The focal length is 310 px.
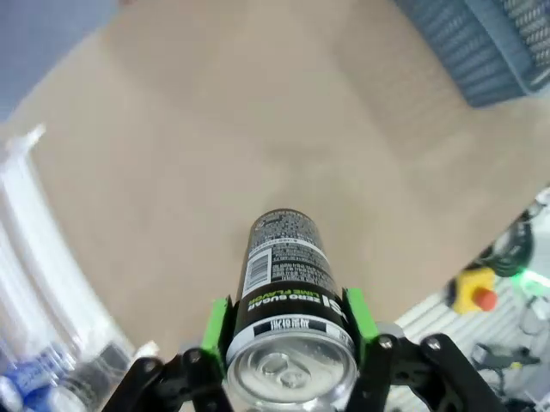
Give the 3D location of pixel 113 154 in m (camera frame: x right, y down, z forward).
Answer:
(-0.212, -0.075, 0.366)

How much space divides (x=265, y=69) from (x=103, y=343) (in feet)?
1.440

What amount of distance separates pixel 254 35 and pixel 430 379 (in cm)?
40.3

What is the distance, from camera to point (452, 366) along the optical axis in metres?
0.080

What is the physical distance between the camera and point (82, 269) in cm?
37.5

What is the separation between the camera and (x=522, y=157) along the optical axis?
0.373m

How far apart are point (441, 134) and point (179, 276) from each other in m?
0.392

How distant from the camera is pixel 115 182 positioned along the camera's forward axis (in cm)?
36.9

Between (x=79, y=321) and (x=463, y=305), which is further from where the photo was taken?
(x=463, y=305)

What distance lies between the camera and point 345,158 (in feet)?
1.218

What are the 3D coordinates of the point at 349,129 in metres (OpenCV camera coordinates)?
(0.091, -0.101, 0.369)

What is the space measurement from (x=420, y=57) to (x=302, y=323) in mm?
410

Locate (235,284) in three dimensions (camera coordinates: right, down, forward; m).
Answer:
(-0.050, 0.091, 0.379)

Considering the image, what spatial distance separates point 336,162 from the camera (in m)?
0.371

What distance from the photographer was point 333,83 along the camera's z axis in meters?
0.365

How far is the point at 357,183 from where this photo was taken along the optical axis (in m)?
0.373

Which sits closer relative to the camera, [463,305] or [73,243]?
[73,243]

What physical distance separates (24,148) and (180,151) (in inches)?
10.60

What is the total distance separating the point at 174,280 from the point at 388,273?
275mm

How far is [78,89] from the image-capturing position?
1.180ft

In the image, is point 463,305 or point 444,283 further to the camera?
point 463,305
